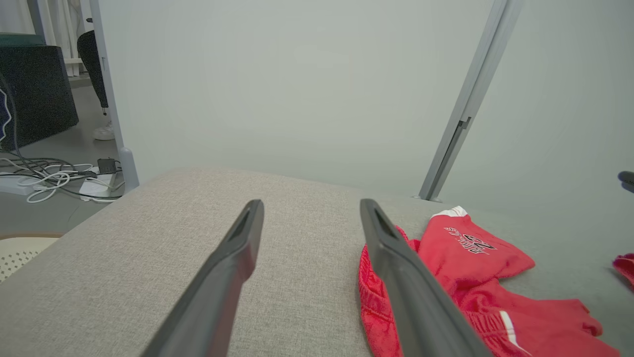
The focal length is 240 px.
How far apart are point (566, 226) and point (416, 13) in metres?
0.839

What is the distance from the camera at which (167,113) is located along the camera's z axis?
71.0 cm

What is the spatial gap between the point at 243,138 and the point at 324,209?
463mm

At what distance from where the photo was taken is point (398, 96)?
0.645 m

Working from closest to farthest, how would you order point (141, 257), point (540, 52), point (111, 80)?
1. point (141, 257)
2. point (540, 52)
3. point (111, 80)

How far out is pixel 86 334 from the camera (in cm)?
18.2

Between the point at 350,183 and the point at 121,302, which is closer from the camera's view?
the point at 121,302

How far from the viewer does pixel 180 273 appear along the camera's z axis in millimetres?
240

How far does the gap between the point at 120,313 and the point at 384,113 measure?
66.7 centimetres

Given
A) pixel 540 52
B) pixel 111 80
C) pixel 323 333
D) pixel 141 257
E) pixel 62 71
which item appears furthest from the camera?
pixel 62 71

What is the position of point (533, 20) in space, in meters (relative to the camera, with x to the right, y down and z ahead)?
(0.518, -0.407, 0.544)

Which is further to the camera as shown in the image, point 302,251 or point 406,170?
point 406,170

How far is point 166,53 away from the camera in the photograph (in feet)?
2.075

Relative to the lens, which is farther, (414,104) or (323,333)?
(414,104)

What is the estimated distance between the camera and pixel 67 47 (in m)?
2.224

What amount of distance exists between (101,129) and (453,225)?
1.943 meters

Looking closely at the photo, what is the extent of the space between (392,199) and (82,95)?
2967mm

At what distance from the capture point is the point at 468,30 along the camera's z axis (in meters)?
0.563

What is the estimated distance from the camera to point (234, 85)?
660mm

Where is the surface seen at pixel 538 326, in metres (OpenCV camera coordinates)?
(0.197, 0.122, 0.205)

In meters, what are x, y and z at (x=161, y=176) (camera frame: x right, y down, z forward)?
(-0.293, -0.025, 0.451)

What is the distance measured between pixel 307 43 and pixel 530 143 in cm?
68.5

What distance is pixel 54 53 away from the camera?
1306mm
